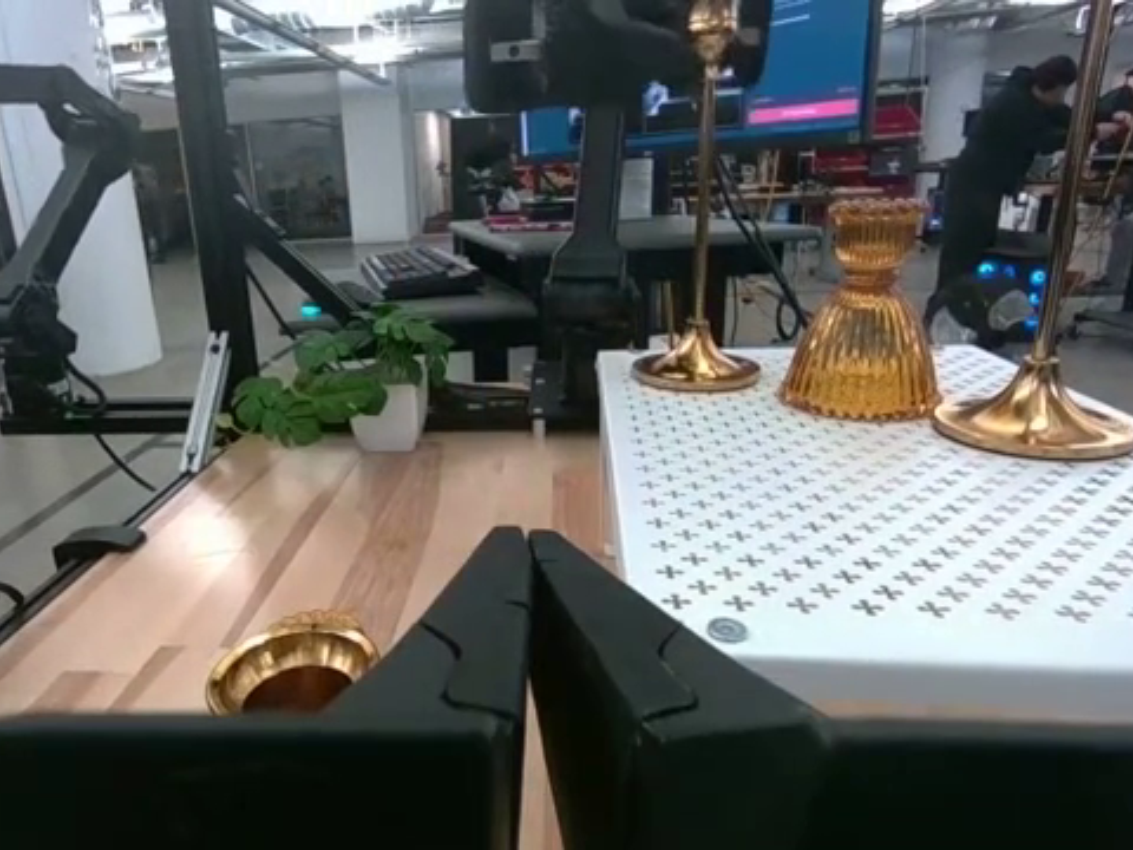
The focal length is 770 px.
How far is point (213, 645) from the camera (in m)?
0.43
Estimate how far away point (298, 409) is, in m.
0.67
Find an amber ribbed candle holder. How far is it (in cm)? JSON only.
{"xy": [860, 376], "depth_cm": 33.4}
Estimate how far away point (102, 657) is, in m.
0.42
